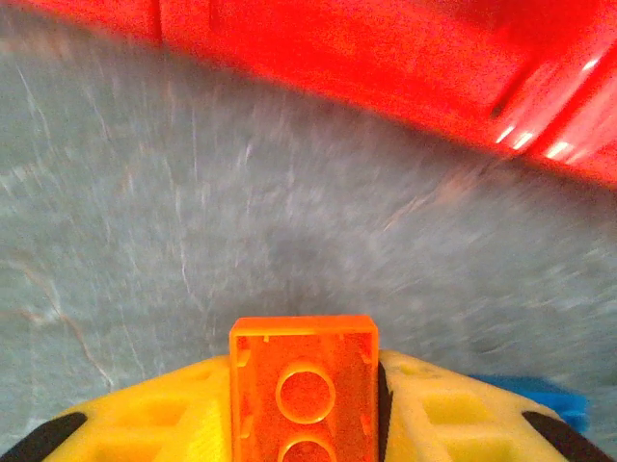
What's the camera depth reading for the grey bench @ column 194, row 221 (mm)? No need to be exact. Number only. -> 141
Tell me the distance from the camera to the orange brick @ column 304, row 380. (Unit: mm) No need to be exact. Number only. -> 82
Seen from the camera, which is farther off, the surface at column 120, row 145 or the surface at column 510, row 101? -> surface at column 120, row 145
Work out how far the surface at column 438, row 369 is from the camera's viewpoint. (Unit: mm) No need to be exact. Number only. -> 80
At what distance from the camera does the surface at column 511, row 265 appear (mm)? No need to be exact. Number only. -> 147
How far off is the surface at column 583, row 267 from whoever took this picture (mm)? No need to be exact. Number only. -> 149
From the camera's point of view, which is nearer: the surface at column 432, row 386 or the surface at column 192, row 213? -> surface at column 432, row 386
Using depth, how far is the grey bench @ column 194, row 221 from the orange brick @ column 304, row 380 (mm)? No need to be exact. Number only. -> 80
